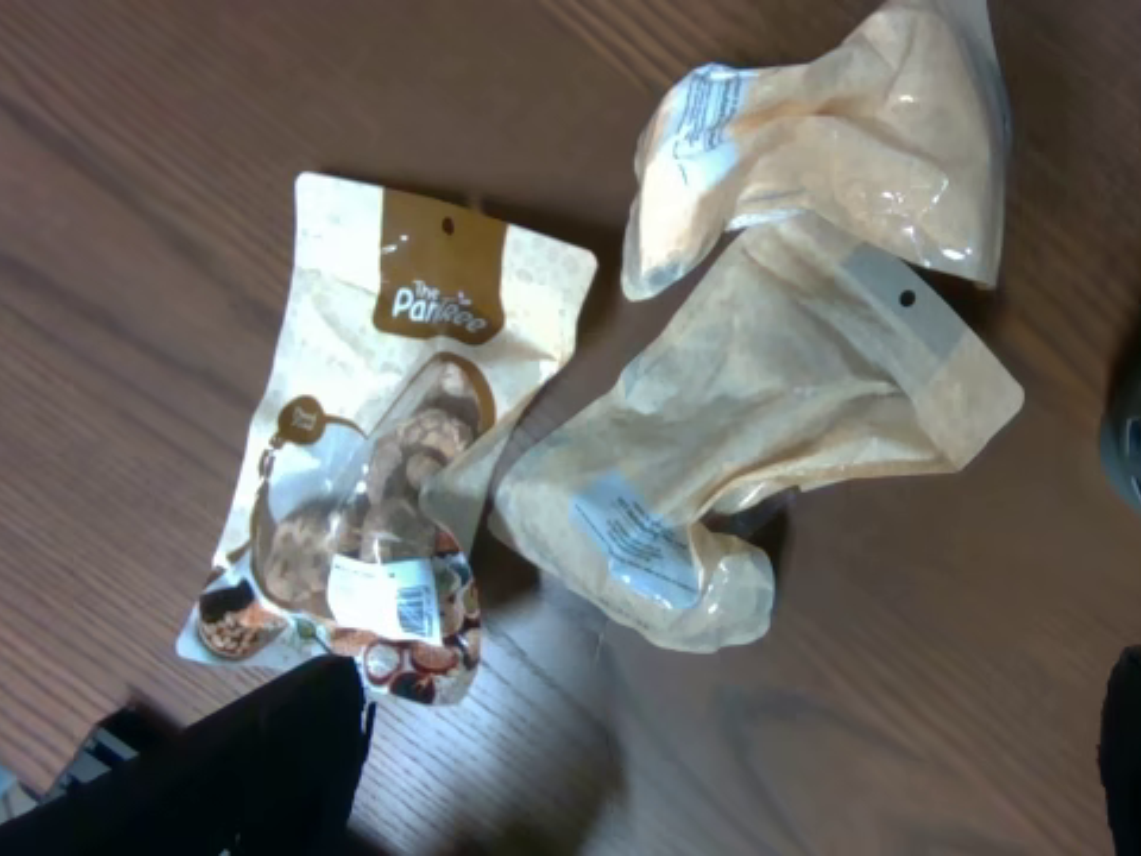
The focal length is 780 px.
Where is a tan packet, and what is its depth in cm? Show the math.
Location: (816, 379)
Endpoints: (599, 603), (921, 280)
Apparent size = √((921 - 599)² + (603 - 280)²) = 456 px
Physical size ≈ 20.3 cm
Depth = focal length × physical size / apparent size = 780 × 20.3 / 456 = 34.7 cm
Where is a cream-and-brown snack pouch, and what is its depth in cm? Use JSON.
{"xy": [436, 293], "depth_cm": 35.8}
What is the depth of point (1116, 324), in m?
0.380
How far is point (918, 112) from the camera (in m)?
0.329
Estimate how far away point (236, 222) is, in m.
0.368
